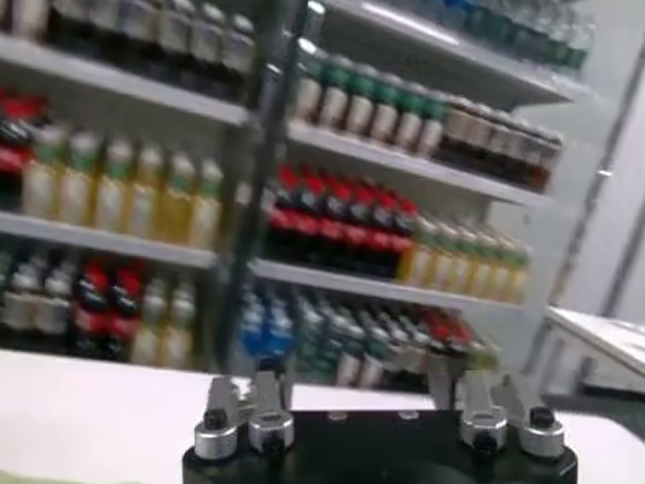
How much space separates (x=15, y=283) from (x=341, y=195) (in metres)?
0.81

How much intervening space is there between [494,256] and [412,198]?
0.36 meters

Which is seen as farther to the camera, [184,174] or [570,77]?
[570,77]

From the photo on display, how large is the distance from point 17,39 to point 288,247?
75.6 cm

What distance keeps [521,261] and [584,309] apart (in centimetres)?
128.8

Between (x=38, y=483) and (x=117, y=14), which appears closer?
(x=38, y=483)

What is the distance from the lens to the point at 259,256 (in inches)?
50.57

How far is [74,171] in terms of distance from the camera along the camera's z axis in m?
1.09

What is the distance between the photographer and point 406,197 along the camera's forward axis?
1.71m

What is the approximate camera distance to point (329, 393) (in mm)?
604

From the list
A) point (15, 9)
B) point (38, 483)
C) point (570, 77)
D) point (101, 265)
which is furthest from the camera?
point (570, 77)

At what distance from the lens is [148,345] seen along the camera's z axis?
3.889 feet

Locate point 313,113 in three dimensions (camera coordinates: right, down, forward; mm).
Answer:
(-23, -337, 1289)

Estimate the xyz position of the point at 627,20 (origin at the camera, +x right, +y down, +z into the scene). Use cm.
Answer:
(109.7, -79.5, 171.5)

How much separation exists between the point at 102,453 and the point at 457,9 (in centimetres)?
135.5

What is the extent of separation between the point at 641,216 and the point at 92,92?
256.9cm

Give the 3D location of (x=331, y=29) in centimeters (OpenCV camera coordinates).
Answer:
(2.6, -60.4, 139.0)

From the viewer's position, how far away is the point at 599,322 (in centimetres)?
147.4

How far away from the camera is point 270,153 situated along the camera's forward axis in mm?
1127

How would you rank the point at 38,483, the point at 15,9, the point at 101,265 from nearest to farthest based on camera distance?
the point at 38,483 < the point at 15,9 < the point at 101,265

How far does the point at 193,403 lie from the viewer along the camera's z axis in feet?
1.62

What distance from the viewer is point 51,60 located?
101.8cm

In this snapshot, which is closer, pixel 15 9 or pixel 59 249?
pixel 15 9
